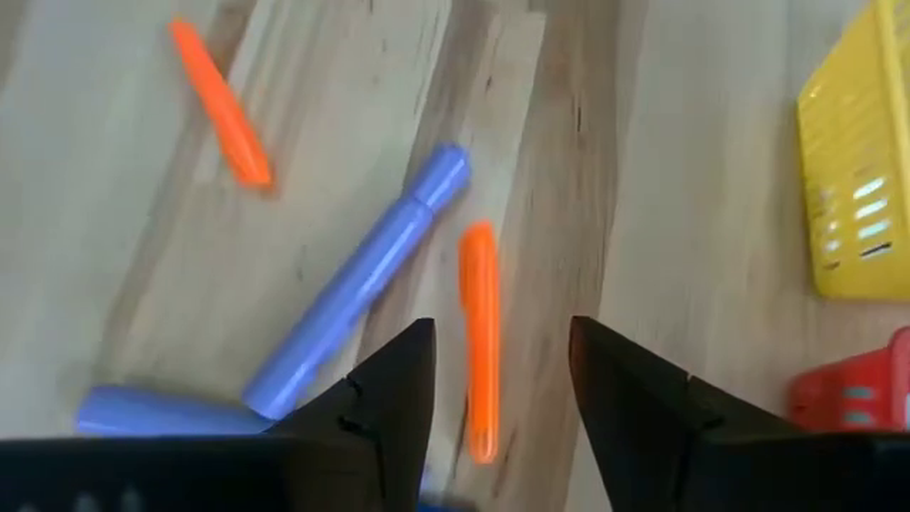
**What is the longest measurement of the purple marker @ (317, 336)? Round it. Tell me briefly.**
around 0.12 m

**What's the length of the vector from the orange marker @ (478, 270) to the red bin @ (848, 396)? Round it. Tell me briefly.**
Approximately 0.12 m.

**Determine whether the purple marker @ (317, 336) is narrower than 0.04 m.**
Yes

